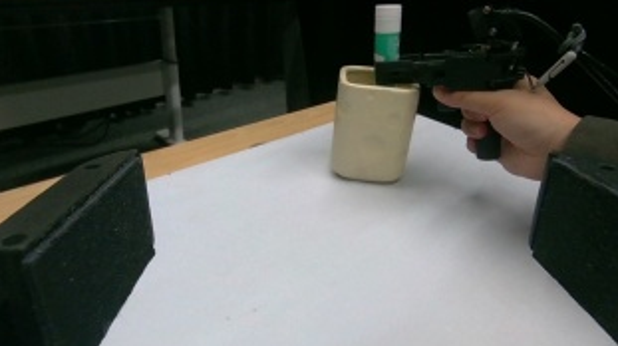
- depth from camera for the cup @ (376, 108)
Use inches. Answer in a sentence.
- The depth is 16.9 inches.
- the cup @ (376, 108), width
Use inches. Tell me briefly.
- Approximately 3.1 inches.
